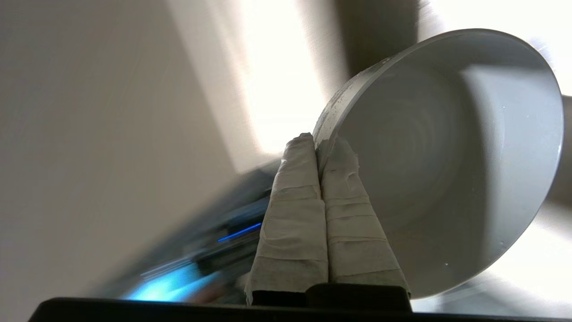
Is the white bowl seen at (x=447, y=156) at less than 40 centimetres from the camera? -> Yes
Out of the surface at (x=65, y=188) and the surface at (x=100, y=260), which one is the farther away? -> surface at (x=100, y=260)
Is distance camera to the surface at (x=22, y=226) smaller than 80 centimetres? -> Yes
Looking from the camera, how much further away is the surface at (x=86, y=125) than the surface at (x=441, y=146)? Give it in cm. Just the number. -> 19.1
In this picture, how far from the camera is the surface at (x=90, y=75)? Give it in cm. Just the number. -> 33.8
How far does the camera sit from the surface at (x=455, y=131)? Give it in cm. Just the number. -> 15.7
